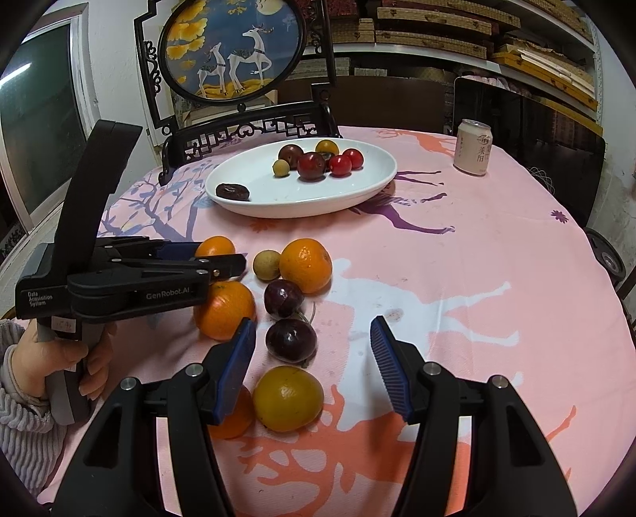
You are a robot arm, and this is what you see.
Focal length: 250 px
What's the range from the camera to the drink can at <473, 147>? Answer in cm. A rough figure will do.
I'd say 31 cm.
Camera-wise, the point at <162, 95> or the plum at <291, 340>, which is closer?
The plum at <291, 340>, it seems.
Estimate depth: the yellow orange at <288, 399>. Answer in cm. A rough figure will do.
I'd estimate 10 cm.
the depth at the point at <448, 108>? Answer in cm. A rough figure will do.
The camera is 83 cm from the point at <448, 108>.
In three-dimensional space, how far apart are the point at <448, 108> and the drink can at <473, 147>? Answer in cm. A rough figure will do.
Close to 81 cm.
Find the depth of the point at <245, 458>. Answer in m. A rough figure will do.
I'd estimate 0.10 m.
